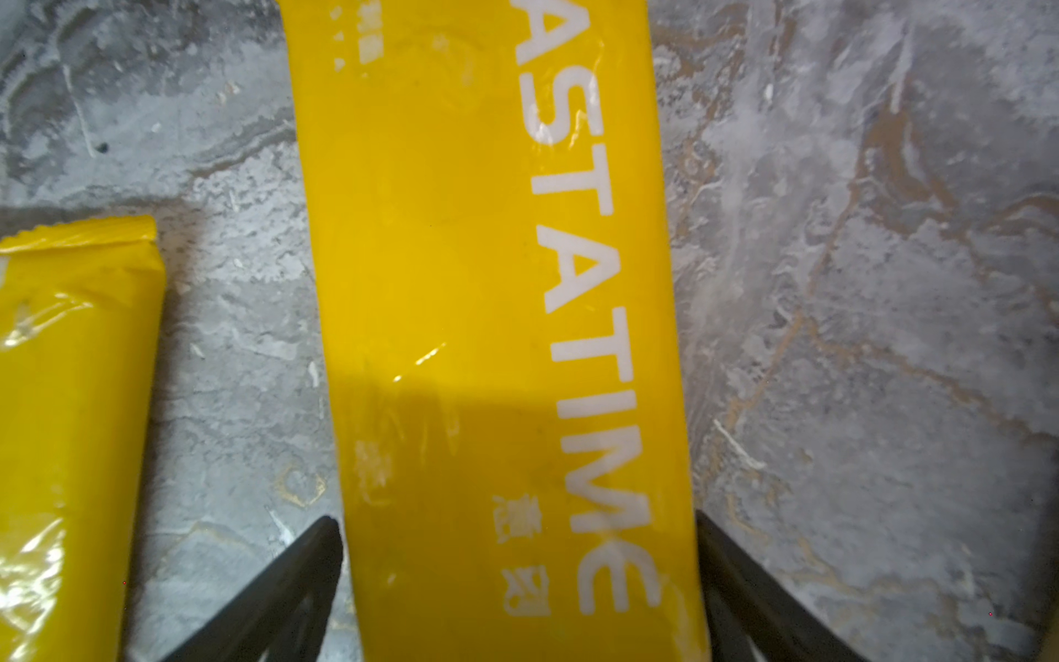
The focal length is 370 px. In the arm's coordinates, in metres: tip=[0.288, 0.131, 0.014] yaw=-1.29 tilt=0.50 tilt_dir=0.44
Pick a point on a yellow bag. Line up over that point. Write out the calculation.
Yellow bag: pixel (83, 274)
Where the gripper would land: (499, 535)
Gap right in the picture ~ -0.096 m
Gap up in the picture ~ 0.061 m
Picture right, in the arm's axes = (cos(yaw), sin(yaw)) = (cos(-1.29), sin(-1.29)) = (0.277, -0.961)
Picture up, in the arm's axes = (-sin(yaw), cos(yaw)) = (0.961, 0.277)
Move = gap right * picture right + gap up * picture up = -0.096 * (0.277, -0.961) + 0.061 * (0.961, 0.277) = (0.032, 0.109) m
Target = tip + move = (0.288, 0.131) + (0.032, 0.109) = (0.320, 0.240) m
Length of the move = sqrt(0.032**2 + 0.109**2) = 0.114 m
Lined up already (within 0.02 m)? 0.114 >= 0.02, so no
